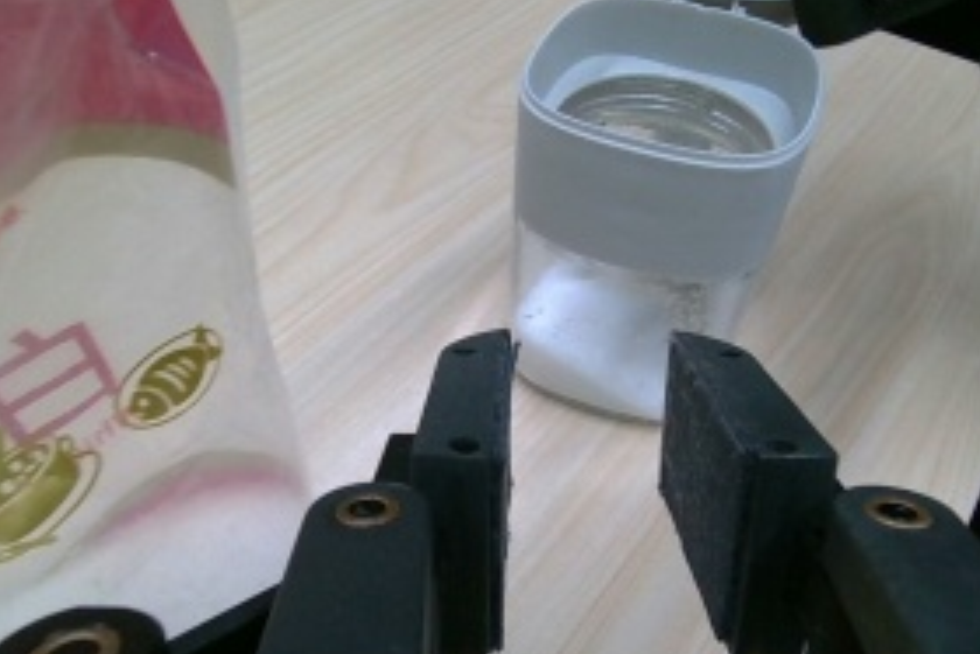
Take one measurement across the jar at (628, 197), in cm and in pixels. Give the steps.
Actual span ≈ 6.9 cm
Edges: (517, 157), (767, 248)
Span in pixels = √((767 − 517)² + (248 − 157)²) = 266 px
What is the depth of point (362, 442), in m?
0.242
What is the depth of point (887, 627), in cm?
6.4
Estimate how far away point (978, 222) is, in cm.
33.2
